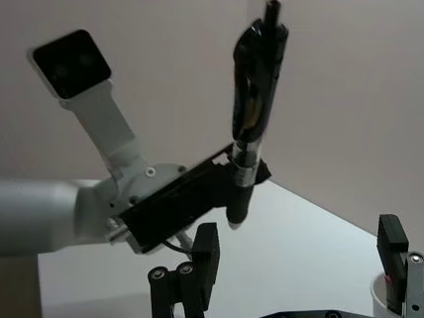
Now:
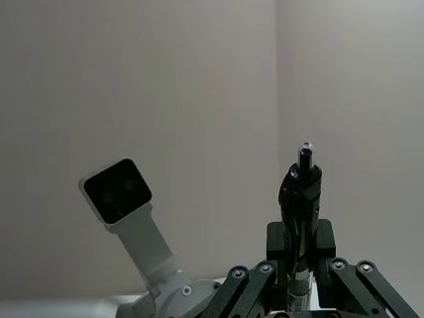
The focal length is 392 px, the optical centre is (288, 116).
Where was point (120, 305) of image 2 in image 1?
[81, 188]
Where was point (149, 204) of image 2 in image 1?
[108, 82]
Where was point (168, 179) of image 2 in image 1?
[130, 74]
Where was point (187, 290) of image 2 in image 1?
[151, 172]
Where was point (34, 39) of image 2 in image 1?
out of view
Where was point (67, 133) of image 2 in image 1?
[14, 13]
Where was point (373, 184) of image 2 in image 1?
[341, 90]
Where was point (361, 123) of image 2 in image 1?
[334, 27]
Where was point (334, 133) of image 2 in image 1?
[306, 36]
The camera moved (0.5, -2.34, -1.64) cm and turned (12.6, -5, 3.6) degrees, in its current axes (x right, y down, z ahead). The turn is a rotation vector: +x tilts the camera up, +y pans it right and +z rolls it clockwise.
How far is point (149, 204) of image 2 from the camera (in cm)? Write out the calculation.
Match in image 1: (108, 82)
Lens distortion: small
Without the rotation = (108, 82) rotated by (-12.6, 5, -3.6) degrees = (148, 178)
Parallax in y = 178 − 204 = -26 px
Pixels from centre = 178 − 116 = 62 px
Depth = (focal length × move down − pixels from centre × move ahead) / parallax = (392 × (-2.34) − 62 × (-1.64)) / (-26) = (-917.28 − (-101.68)) / (-26) = -815.6 / (-26) = 31.4 cm
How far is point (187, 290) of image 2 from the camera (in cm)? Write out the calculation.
Match in image 1: (151, 172)
Lens distortion: small
Without the rotation = (151, 172) rotated by (-12.6, 5, -3.6) degrees = (188, 269)
Parallax in y = 269 − 290 = -21 px
Pixels from centre = 269 − 116 = 153 px
Depth = (focal length × move down − pixels from centre × move ahead) / parallax = (392 × (-2.34) − 153 × (-1.64)) / (-21) = (-917.28 − (-250.92)) / (-21) = -666.36 / (-21) = 31.7 cm
